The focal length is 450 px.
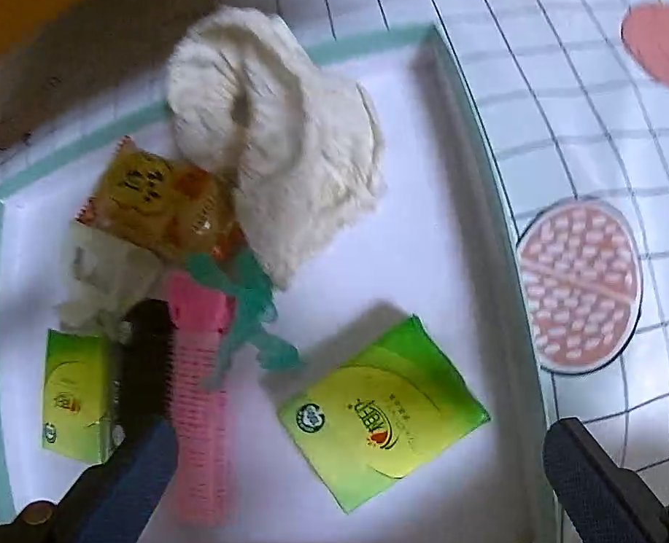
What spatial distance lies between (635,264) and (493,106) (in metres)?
0.096

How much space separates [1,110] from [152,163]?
0.263 meters

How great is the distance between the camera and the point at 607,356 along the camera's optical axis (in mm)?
147

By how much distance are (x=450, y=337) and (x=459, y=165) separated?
0.075 meters

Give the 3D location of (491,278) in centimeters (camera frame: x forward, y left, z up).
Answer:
(17.1, -6.3, -0.3)

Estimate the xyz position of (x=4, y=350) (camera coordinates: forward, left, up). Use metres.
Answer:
(0.227, 0.212, -0.048)

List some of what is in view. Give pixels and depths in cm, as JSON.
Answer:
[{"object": "yellow snack packet", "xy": [159, 197], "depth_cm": 19.3}, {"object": "pink comb", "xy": [199, 423], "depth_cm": 16.5}, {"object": "green tissue packet", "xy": [385, 415], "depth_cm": 14.9}, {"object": "cream fluffy cloth", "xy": [276, 124], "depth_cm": 15.0}, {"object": "black comb", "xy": [144, 357], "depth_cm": 17.1}, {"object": "teal clip", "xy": [246, 313], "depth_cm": 16.7}]

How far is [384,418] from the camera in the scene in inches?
5.86

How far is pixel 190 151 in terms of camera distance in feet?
0.617

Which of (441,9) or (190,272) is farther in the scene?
(441,9)

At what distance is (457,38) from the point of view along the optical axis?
0.204 meters

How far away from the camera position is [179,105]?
177 mm

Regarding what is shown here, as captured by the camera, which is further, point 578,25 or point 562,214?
point 578,25

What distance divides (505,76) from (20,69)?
0.409 m

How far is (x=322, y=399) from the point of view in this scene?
6.17 inches

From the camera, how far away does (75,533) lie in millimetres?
58

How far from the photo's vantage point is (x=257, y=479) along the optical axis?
0.179m
